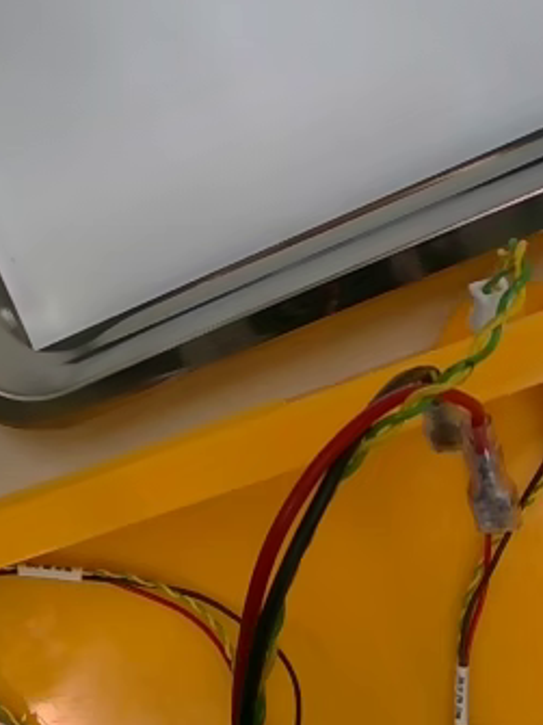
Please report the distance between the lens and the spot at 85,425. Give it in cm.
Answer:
29.0 centimetres
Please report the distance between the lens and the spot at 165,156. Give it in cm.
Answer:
25.7 centimetres
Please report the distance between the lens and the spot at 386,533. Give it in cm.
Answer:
28.5 centimetres
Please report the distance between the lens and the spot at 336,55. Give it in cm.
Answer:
24.5 centimetres
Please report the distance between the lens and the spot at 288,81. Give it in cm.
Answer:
24.8 centimetres
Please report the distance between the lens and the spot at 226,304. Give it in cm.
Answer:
25.2 centimetres
